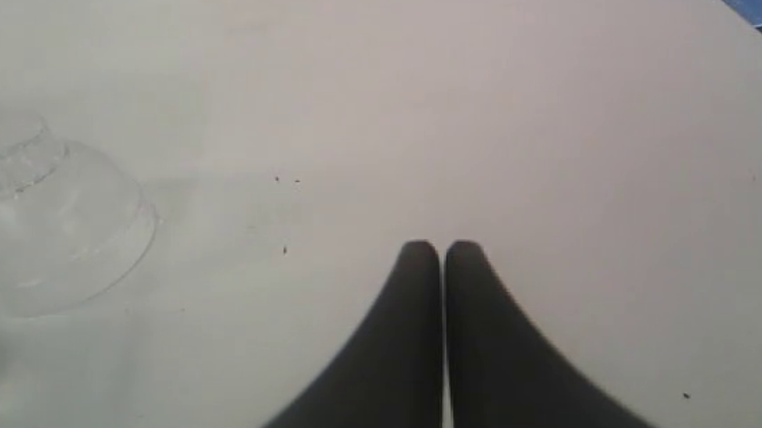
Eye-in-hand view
- Give the lateral move that would center the gripper on the cap located at (49,216). [inches] Use signs: + is right.
= -7
- how far forward must the claw go to be level with the cap located at (49,216)
[inches]
= 8
